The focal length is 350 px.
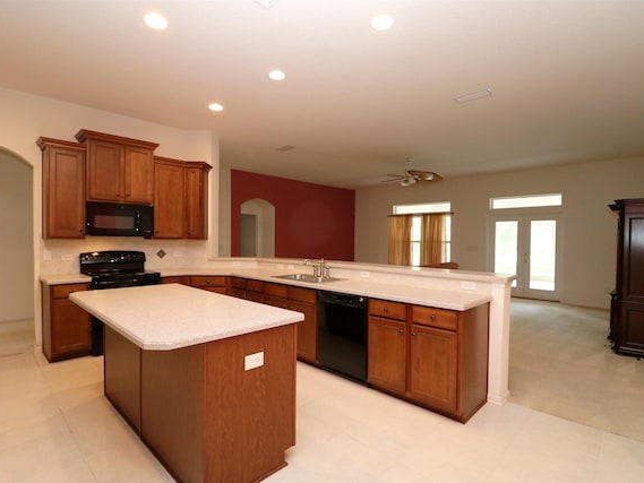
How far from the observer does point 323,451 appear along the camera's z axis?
2143 mm

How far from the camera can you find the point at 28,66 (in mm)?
3093

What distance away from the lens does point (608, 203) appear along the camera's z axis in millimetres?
6452

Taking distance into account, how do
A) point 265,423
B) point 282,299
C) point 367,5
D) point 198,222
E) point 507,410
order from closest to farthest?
point 265,423 → point 367,5 → point 507,410 → point 282,299 → point 198,222

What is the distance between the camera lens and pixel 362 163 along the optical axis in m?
6.91

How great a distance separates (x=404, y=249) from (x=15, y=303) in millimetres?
7831

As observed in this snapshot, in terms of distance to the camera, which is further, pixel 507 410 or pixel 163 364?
pixel 507 410

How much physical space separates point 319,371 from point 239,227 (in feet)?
15.5

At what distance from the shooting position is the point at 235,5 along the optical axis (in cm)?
227

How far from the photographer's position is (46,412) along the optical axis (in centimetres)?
252

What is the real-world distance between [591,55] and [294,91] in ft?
8.35

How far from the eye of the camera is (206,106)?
4062 mm

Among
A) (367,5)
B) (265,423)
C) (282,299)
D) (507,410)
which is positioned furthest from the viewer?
(282,299)

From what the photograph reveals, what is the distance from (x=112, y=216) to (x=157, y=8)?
2.56 metres

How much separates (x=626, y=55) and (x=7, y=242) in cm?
689

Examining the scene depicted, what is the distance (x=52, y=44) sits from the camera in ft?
8.97

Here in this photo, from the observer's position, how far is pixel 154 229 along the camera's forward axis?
4.44 meters

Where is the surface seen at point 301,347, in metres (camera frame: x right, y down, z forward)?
(-0.21, 1.09, 3.58)

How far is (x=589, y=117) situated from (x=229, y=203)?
6073mm

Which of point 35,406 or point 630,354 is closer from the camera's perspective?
point 35,406

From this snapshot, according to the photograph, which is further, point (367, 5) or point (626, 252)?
point (626, 252)

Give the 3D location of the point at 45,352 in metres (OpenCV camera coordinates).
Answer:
(-2.92, 1.17, 3.64)

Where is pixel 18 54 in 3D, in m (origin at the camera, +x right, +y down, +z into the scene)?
(-2.56, -1.58, 2.90)
